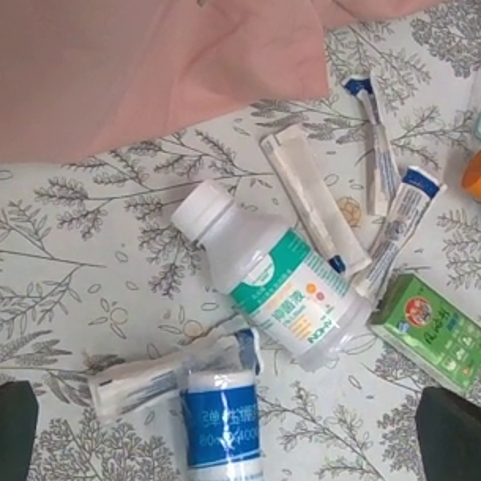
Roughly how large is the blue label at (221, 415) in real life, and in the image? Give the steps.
Physical size ≈ 3.2 cm
Endpoints: (219, 390), (225, 462)
Size in the image = √((225 − 219)² + (462 − 390)²) = 72 px
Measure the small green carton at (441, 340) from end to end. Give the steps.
Physical size ≈ 6.3 cm
Endpoints: (384, 296), (480, 370)
Size in the image = √((480 − 384)² + (370 − 296)²) = 121 px
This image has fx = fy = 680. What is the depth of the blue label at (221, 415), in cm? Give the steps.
Distance from the camera = focal length × physical size ÷ size in the image = 680 × 3.2 ÷ 72 = 30.2 cm
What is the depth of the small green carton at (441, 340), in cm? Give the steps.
Distance from the camera = focal length × physical size ÷ size in the image = 680 × 6.3 ÷ 121 = 35.4 cm
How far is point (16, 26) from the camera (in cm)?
19.0
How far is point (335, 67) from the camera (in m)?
0.376
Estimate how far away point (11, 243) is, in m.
0.323
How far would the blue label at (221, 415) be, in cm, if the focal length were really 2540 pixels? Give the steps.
Distance from the camera = focal length × physical size ÷ size in the image = 2540 × 3.2 ÷ 72 = 112.9 cm
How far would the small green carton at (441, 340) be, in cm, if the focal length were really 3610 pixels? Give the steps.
Distance from the camera = focal length × physical size ÷ size in the image = 3610 × 6.3 ÷ 121 = 188.0 cm
